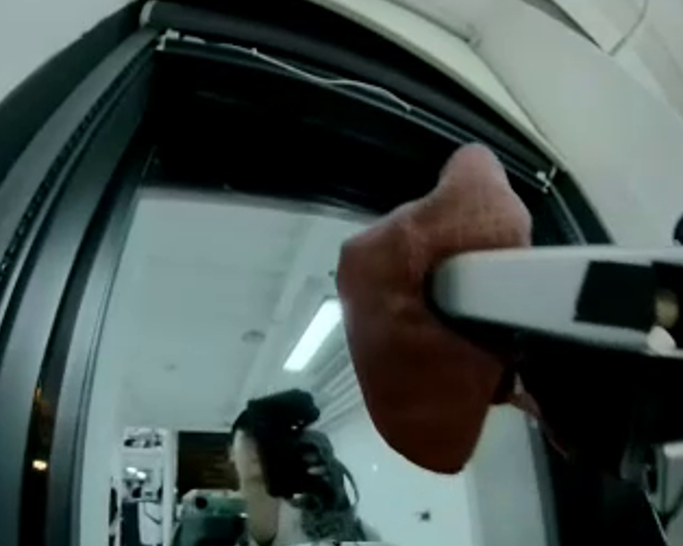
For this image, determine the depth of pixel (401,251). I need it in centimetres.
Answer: 13.8 cm
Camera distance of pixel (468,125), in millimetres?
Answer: 535 mm
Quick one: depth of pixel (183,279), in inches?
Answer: 90.6 in
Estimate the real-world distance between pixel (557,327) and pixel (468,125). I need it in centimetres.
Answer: 53.2 cm
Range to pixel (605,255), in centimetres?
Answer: 8.6 cm
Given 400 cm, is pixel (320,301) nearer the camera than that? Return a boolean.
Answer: True
